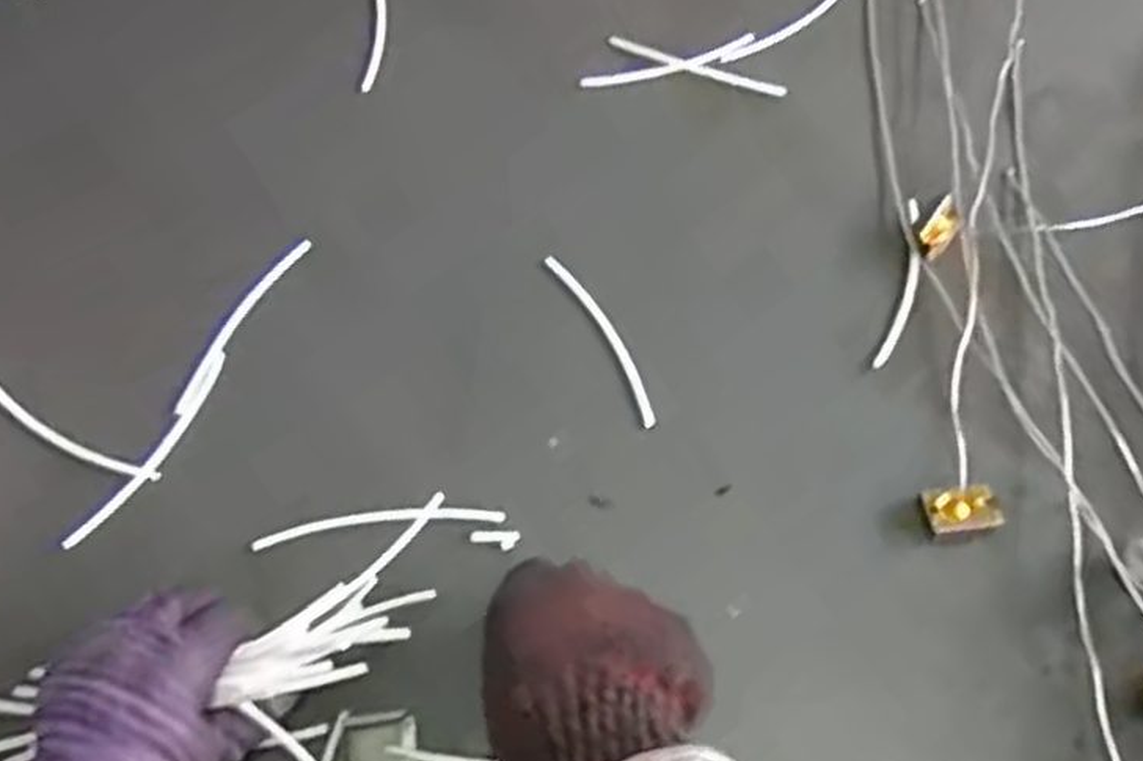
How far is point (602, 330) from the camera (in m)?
0.606
